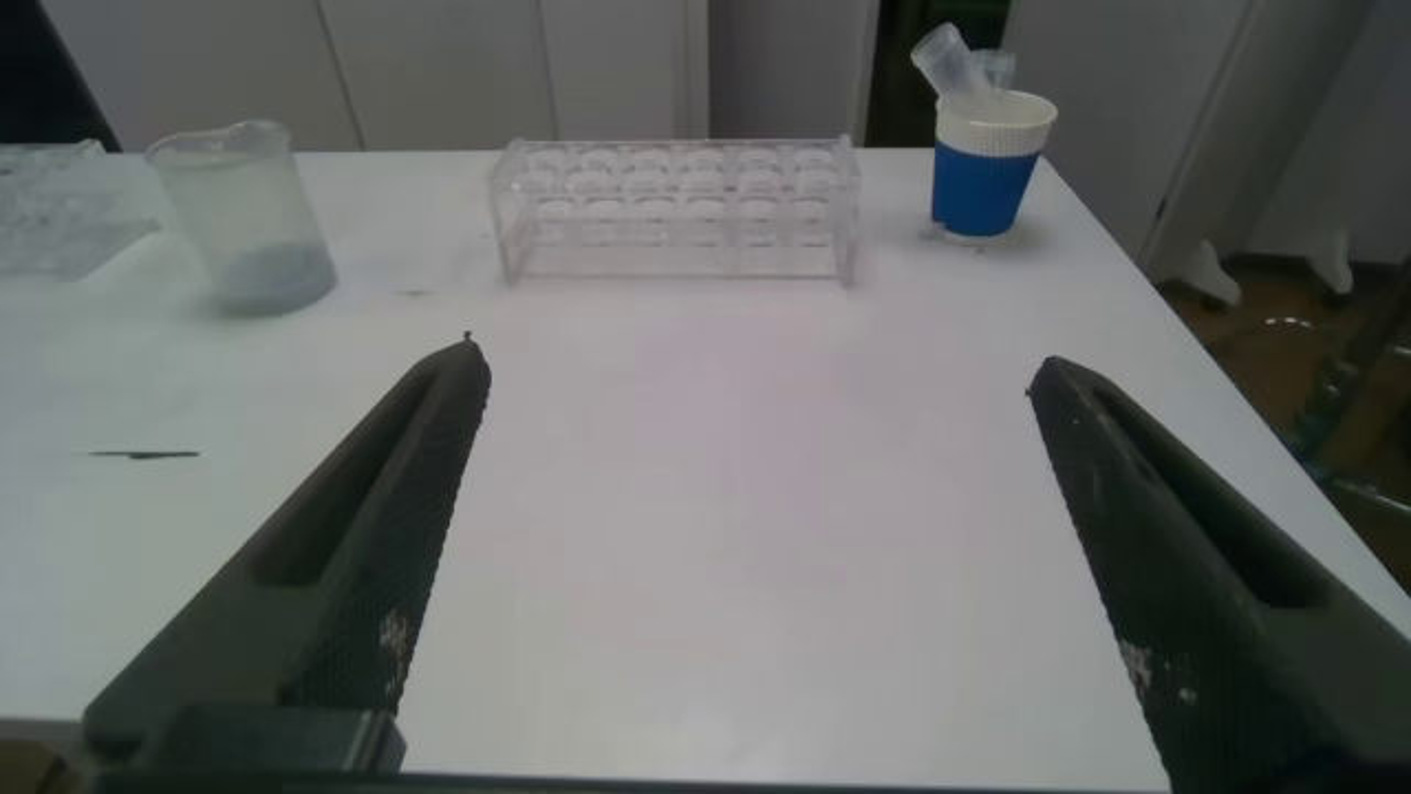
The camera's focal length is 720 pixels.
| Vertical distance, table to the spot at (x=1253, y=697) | 191 mm |
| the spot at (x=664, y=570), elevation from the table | 0 mm |
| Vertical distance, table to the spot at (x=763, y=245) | 24 mm |
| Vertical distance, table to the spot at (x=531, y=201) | 48 mm |
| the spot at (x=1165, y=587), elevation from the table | 187 mm |
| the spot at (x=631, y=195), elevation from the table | 46 mm |
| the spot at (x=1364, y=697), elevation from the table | 196 mm |
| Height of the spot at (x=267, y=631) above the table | 200 mm |
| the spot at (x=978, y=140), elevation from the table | 75 mm |
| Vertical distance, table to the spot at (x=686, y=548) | 0 mm |
